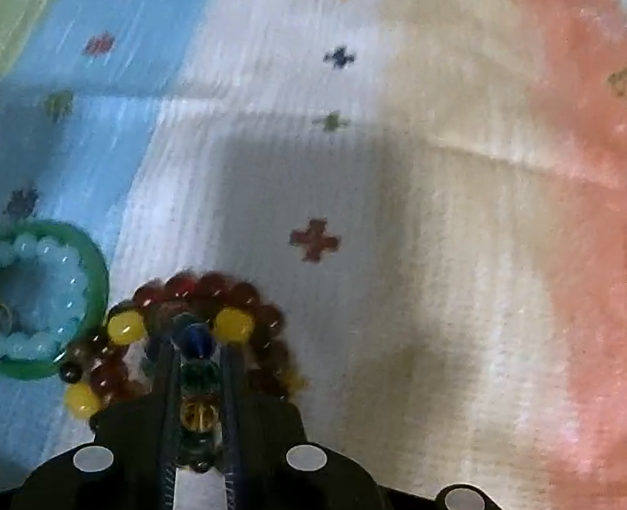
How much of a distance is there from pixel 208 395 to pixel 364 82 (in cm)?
18.0

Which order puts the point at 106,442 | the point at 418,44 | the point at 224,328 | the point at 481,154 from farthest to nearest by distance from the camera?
the point at 418,44 > the point at 481,154 > the point at 224,328 > the point at 106,442

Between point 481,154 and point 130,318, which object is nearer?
point 130,318

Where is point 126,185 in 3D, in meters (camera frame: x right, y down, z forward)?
(-0.084, -0.032, 0.219)

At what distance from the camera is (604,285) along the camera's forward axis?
211 mm

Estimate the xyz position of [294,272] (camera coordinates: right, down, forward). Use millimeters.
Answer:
(-7, 7, 204)

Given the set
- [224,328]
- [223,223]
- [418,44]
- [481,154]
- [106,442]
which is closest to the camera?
[106,442]

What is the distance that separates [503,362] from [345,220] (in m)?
0.089

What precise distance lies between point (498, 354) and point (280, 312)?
91 millimetres

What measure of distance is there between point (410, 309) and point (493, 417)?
56 mm

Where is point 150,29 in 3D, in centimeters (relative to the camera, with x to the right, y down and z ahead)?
(-9.2, -13.5, 26.9)

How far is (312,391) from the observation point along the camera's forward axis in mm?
186

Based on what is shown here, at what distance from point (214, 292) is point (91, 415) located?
68 millimetres

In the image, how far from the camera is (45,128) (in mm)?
234

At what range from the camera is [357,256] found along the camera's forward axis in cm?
20.8

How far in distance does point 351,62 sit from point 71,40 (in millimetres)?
170

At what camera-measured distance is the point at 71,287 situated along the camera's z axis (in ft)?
0.649

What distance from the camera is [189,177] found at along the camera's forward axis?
22.0 cm

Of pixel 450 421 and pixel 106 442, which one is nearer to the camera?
pixel 106 442

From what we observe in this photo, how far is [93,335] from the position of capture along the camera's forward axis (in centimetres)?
18.0

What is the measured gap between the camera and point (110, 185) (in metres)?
0.219

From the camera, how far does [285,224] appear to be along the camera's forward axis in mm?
212

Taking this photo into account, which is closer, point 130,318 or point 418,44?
point 130,318
